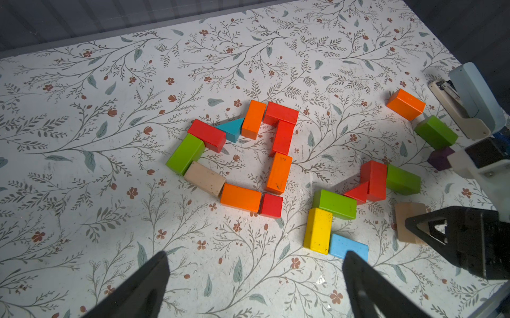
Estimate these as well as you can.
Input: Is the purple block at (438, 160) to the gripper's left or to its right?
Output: Right.
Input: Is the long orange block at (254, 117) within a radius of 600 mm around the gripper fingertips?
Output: Yes.
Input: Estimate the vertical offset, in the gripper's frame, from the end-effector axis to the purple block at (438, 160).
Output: Down by 2.8 in.
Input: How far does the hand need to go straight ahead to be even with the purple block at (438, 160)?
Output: Approx. 9.6 in.
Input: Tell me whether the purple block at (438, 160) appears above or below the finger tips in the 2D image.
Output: Above.
